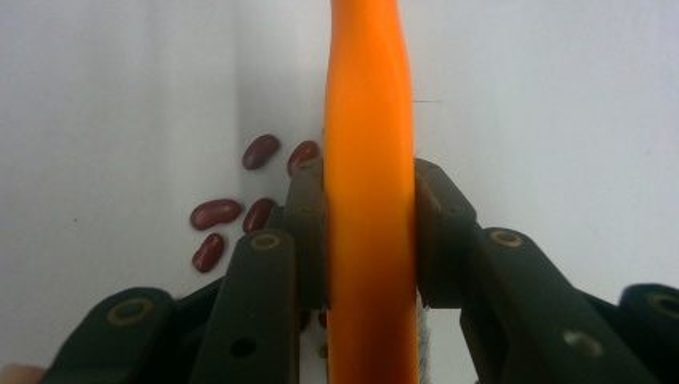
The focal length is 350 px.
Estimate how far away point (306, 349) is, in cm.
12.5
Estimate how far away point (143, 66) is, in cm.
11.4
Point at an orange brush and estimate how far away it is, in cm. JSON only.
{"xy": [369, 160], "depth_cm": 7.1}
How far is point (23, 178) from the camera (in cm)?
10.0
